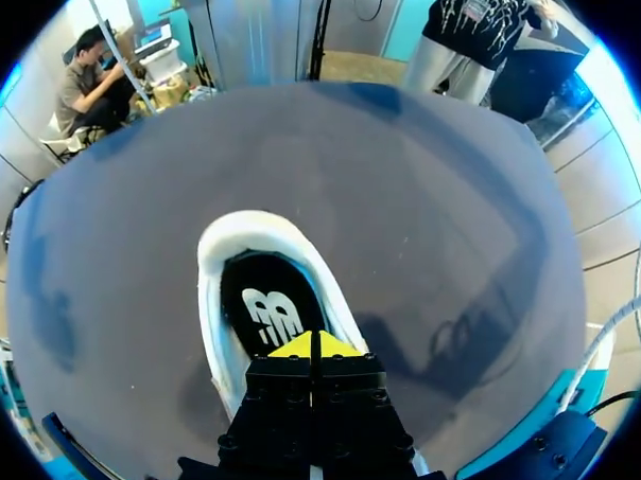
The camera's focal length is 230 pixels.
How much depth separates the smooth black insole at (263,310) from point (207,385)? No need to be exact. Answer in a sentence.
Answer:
The extra depth of point (207,385) over the smooth black insole at (263,310) is 0.04 metres.
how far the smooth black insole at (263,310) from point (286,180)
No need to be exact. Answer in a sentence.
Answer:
The direct distance between the smooth black insole at (263,310) and point (286,180) works out to 0.16 metres.
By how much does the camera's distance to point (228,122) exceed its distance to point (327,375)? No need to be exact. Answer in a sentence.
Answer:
The difference in camera distance, point (228,122) minus point (327,375), is 0.18 metres.
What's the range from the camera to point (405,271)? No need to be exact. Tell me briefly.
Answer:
Point (405,271) lies at roughly 0.22 metres from the camera.
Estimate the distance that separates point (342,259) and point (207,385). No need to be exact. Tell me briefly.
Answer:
Going straight from point (342,259) to point (207,385) covers 0.19 metres.
